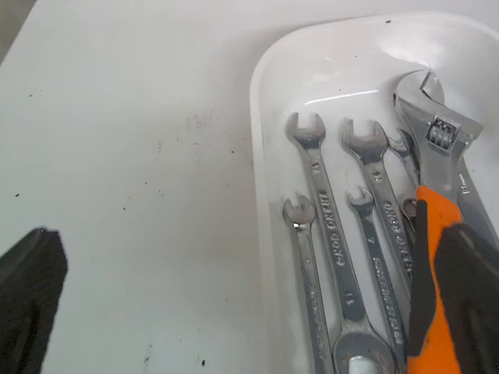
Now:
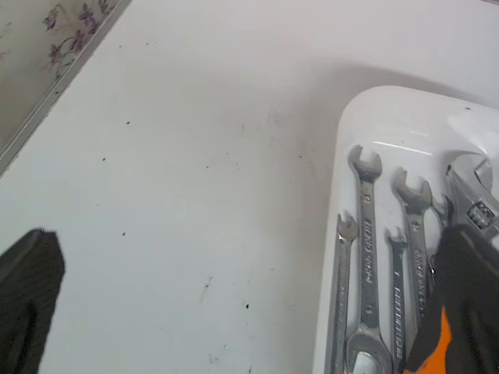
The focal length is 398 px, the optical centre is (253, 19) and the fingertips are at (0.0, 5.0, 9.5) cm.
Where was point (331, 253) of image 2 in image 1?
[278, 254]
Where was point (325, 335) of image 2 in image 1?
[304, 356]
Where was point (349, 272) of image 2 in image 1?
[316, 263]
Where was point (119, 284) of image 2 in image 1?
out of view
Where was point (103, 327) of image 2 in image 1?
out of view
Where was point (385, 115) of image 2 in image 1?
[307, 66]
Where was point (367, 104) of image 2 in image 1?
[281, 62]
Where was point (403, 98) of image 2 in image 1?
[318, 38]
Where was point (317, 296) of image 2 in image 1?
[280, 312]
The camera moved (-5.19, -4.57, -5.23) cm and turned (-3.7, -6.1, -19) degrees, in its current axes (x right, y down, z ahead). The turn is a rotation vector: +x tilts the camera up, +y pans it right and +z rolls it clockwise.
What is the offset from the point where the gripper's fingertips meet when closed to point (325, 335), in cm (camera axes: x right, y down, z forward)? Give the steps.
Match in image 1: (304, 356)
Lens distortion: small
Without the rotation = (304, 356) rotated by (3.7, 6.1, 19) degrees = (239, 321)
Disparity in x = 239 − 325 = -86 px
Pixels from centre = 239 − 253 = -14 px
Depth = (focal length × move right − pixels from centre × move ahead) ÷ disparity = (398 × (-5.19) − (-14) × (-5.23)) ÷ (-86) = (-2065.62 − 73.22) ÷ (-86) = -2138.84 ÷ (-86) = 24.9 cm
Right of the camera ≈ 4.6 cm
Down from the camera ≈ 18.6 cm
From the fingertips = (right, down, depth) − fingertips = (4.6, 18.6, 24.9) − (0.0, 5.0, 9.5) = (4.6, 13.6, 15.4) cm
If I closed now, would that point be between the fingertips? no
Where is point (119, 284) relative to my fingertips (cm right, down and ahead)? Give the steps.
Match in image 1: out of view, so can't triangulate
Estimated depth ≈ 28.5 cm
Right of the camera ≈ -9.6 cm
Down from the camera ≈ 17.8 cm
From the fingertips = (right, down, depth) − fingertips = (-9.6, 17.8, 28.5) − (0.0, 5.0, 9.5) = (-9.6, 12.8, 19.0) cm
If I closed now, would that point be between the fingertips? no
